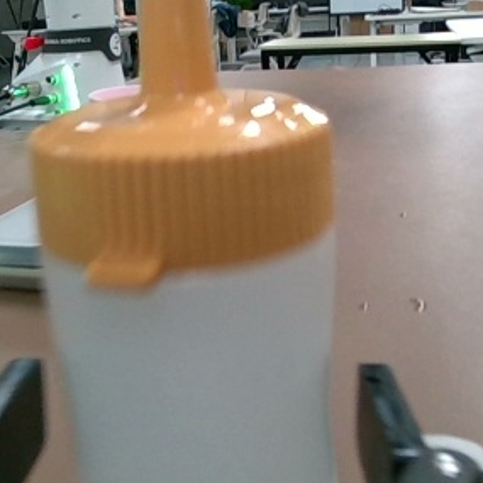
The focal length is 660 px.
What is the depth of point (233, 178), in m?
0.093
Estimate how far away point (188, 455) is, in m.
0.100
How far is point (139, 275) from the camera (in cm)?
9.2
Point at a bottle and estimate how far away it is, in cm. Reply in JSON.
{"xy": [185, 246], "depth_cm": 9.3}
